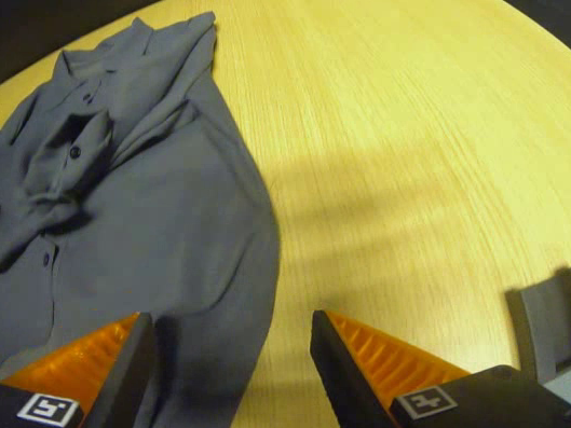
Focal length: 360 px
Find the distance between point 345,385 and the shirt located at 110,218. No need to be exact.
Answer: Approximately 25 cm
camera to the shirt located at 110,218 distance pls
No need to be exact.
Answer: Approximately 27 cm
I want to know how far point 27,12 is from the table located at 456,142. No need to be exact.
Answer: Approximately 76 cm
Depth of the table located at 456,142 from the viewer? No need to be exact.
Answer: Approximately 23 cm
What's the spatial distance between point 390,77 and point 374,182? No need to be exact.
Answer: Approximately 12 cm
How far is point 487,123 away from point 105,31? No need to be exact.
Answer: Approximately 69 cm
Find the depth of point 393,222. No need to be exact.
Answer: Approximately 21 cm
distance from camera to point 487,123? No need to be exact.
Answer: Approximately 23 cm
